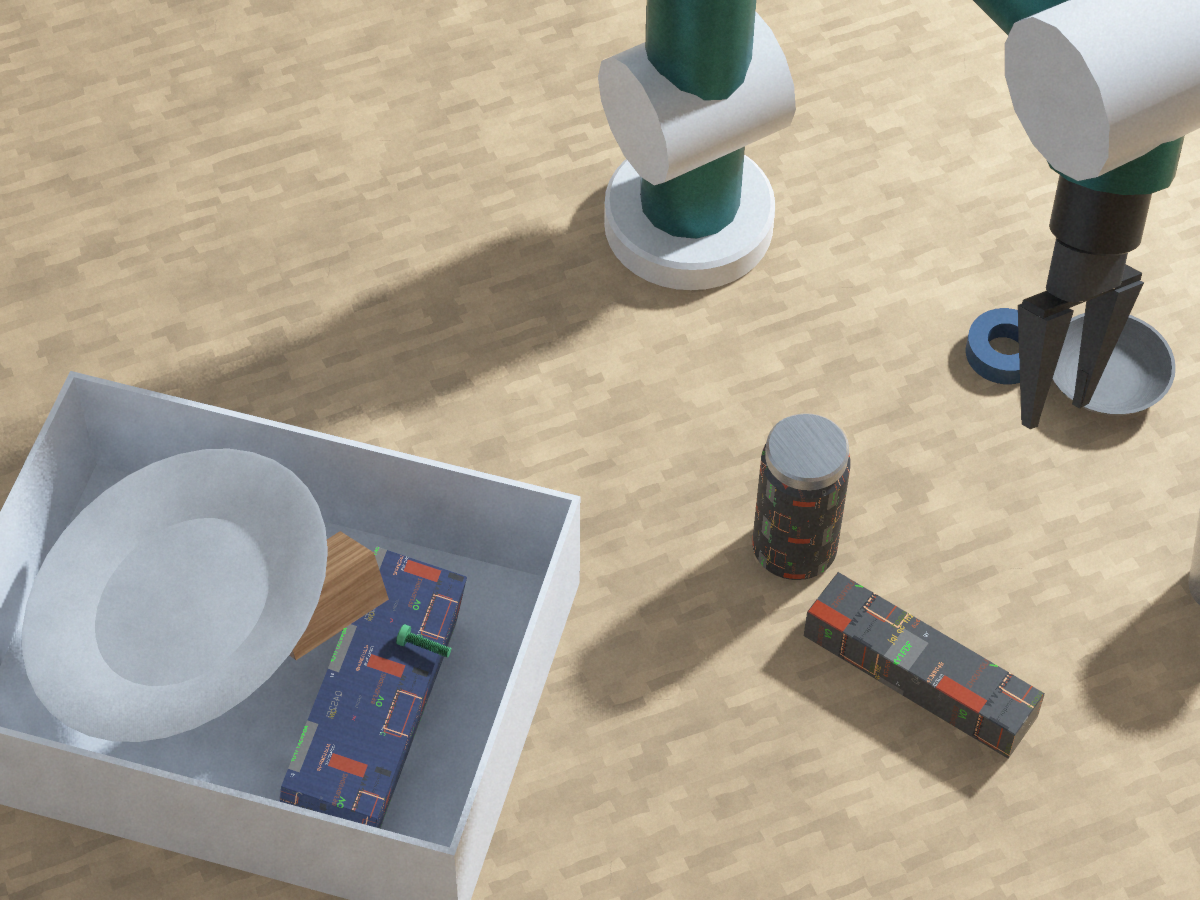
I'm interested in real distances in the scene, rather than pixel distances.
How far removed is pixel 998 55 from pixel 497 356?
549mm

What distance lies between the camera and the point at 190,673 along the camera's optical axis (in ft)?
6.168

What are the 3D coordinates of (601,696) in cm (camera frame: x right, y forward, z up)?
(0.1, 199.2, -18.4)

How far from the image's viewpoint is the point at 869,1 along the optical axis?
94.32 inches

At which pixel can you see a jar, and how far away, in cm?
(801, 496), 195.0 cm

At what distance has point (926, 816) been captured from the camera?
1.938m

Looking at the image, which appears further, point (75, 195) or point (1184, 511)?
point (75, 195)

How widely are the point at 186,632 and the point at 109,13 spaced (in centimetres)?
71.9

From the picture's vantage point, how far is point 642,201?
2204 millimetres

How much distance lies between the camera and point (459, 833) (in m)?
1.794

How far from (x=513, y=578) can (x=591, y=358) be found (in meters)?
0.220

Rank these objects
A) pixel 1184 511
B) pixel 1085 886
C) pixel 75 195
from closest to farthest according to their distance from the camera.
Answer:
1. pixel 1085 886
2. pixel 1184 511
3. pixel 75 195

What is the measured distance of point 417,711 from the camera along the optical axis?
1900 mm

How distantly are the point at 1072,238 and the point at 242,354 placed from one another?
2.476ft

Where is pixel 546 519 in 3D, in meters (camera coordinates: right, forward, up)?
(-0.040, 1.978, -0.052)

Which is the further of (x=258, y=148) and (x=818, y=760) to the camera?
(x=258, y=148)

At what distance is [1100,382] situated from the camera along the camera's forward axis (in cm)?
215.5

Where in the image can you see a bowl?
(1126, 371)

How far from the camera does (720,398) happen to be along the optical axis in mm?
2147
